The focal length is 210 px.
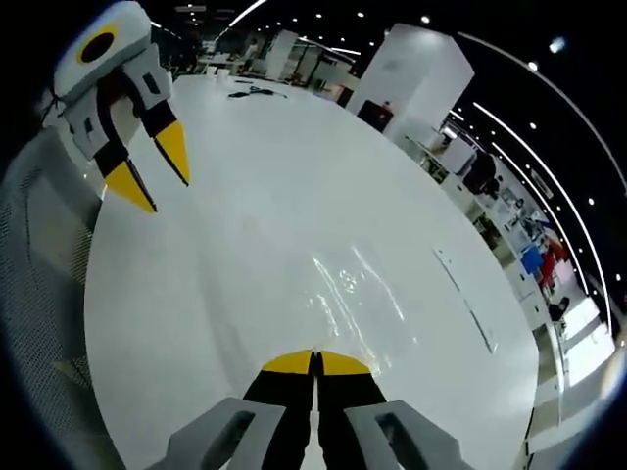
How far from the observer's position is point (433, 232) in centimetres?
46.1

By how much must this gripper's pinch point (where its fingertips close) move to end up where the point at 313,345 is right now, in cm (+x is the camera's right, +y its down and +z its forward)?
(-1.2, 3.6, 5.9)

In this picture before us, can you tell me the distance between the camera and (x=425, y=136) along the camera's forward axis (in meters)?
2.070

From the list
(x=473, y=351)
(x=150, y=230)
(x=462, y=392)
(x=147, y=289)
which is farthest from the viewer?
(x=473, y=351)

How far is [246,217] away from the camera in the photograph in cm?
25.2

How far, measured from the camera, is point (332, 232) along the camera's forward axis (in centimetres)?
29.8

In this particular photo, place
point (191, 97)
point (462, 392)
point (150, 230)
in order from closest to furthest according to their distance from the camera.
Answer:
1. point (150, 230)
2. point (462, 392)
3. point (191, 97)

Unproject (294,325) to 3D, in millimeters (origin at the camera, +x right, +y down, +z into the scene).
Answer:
(-20, 72, 192)

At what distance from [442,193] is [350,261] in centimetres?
81.0

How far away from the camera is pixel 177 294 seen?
0.161 meters

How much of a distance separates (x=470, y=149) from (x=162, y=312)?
8.757ft

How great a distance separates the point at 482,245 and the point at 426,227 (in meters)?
0.476

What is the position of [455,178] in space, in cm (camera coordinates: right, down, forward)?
(155.2, -80.9, 179.2)

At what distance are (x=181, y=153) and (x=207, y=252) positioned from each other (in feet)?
0.373

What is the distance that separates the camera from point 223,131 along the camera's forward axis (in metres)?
0.376

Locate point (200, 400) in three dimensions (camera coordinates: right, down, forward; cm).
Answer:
(-9.2, 12.0, 11.4)

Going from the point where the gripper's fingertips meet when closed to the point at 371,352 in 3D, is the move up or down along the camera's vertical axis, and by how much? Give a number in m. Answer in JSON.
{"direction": "down", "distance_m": 0.056}

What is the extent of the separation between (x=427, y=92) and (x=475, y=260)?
2682 mm

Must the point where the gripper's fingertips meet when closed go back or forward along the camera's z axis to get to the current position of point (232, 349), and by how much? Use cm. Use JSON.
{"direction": "forward", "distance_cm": 2.7}

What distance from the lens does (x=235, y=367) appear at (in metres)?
0.146

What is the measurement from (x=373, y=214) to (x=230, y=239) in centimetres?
26.8

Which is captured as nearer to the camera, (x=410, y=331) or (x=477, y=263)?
(x=410, y=331)

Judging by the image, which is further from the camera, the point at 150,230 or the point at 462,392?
the point at 462,392

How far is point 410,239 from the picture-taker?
38.6cm

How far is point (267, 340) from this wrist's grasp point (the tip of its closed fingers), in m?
0.075

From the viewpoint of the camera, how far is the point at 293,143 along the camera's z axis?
45.1cm

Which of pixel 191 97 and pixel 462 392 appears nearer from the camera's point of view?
pixel 462 392
